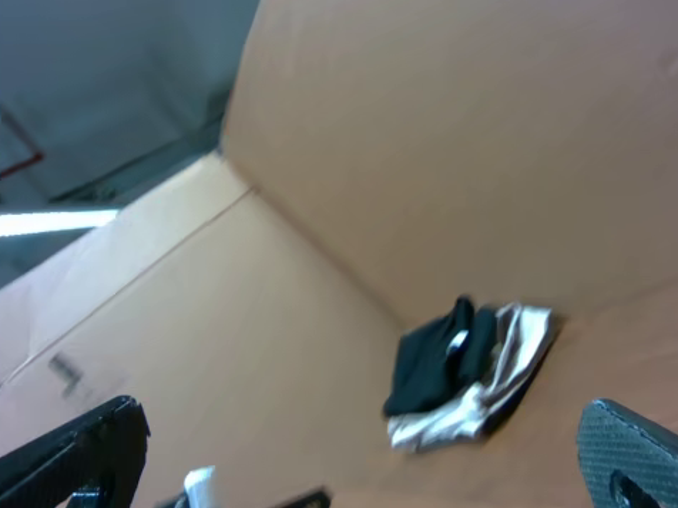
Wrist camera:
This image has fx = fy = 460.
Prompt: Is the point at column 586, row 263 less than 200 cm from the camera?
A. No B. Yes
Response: B

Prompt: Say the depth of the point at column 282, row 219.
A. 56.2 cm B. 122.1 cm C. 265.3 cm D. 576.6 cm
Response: B

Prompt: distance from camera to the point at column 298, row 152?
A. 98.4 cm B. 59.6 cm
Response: A

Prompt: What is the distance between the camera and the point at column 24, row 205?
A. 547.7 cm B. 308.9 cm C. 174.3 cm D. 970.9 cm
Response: B

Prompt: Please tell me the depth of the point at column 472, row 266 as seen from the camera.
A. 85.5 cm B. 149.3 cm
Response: A

